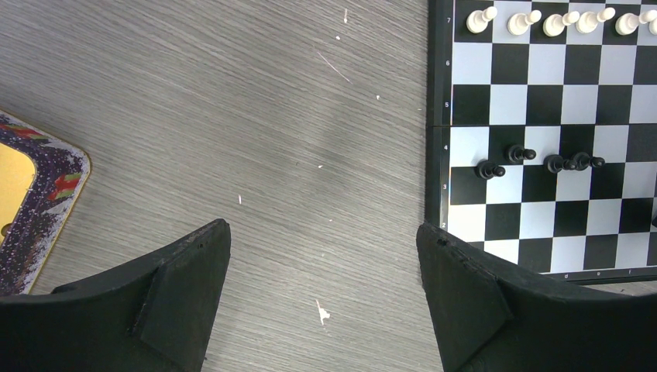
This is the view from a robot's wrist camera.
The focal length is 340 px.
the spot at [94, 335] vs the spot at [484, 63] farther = spot at [484, 63]
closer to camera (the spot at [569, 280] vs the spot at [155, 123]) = spot at [155, 123]
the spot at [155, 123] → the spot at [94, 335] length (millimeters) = 225
